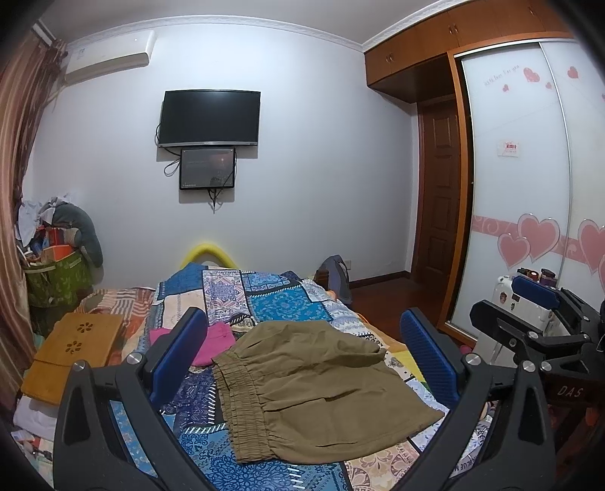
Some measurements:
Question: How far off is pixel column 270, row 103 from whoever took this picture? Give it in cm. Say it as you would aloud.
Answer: One hundred sixty-one centimetres.

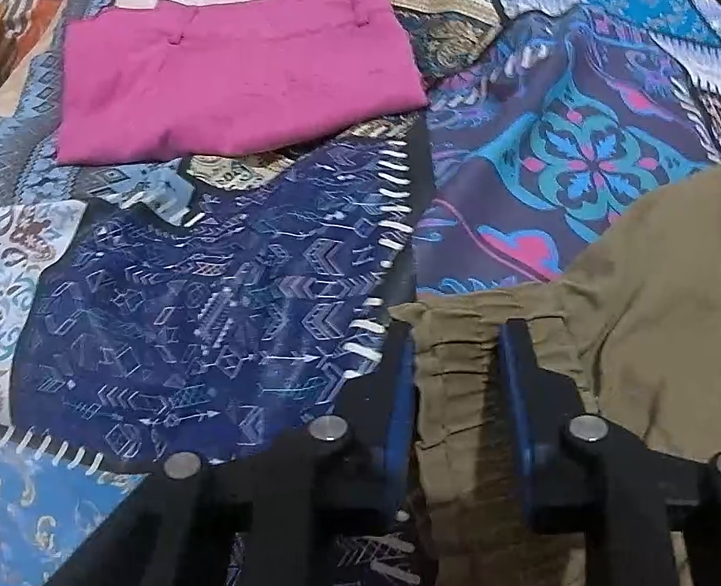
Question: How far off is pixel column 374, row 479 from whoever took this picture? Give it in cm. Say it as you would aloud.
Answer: Eight centimetres.

